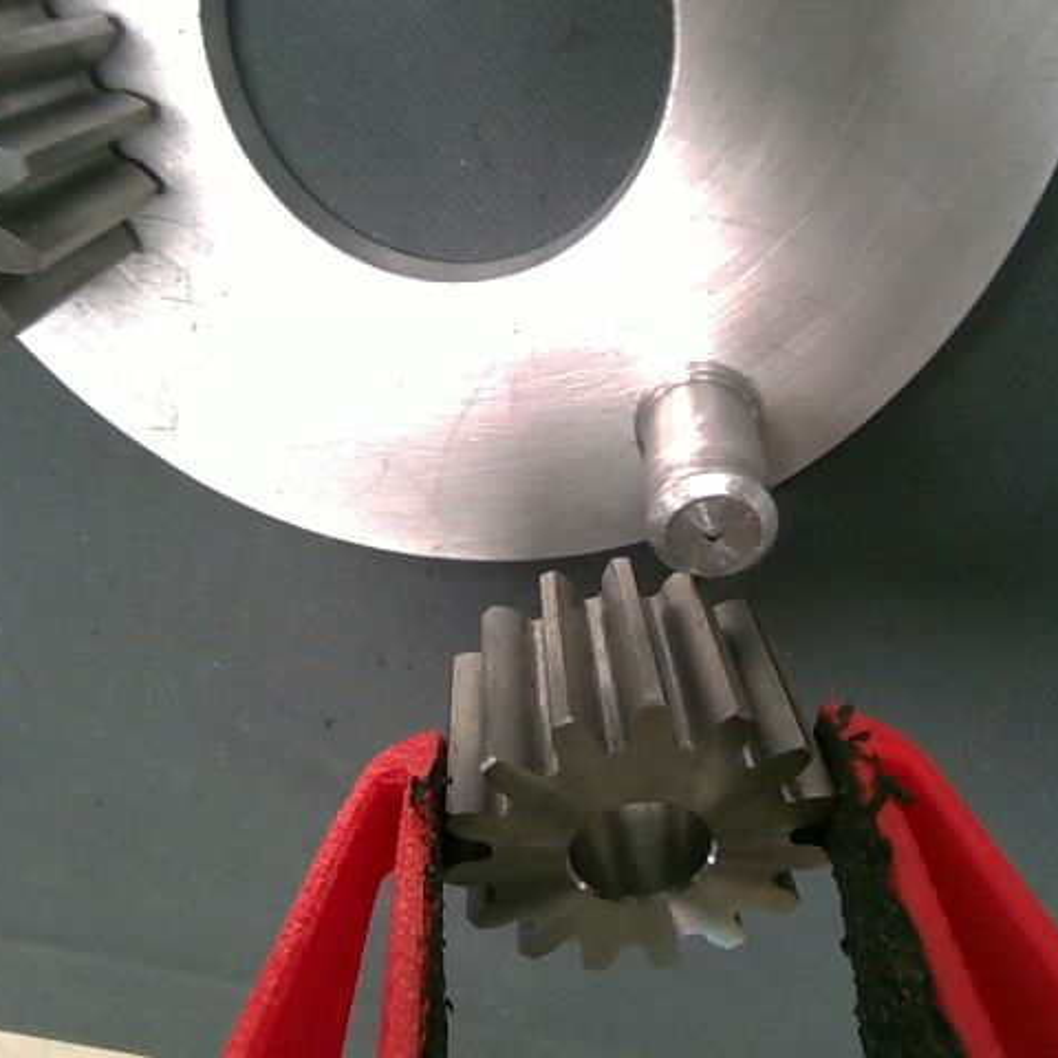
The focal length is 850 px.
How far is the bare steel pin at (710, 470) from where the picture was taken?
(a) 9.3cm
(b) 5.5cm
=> a
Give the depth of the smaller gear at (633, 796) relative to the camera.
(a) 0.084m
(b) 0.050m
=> a
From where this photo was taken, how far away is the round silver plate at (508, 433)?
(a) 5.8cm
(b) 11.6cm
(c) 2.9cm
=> b
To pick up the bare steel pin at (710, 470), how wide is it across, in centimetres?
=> 1.4cm.
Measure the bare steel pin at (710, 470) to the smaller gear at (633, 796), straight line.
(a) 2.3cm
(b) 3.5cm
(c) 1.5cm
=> b
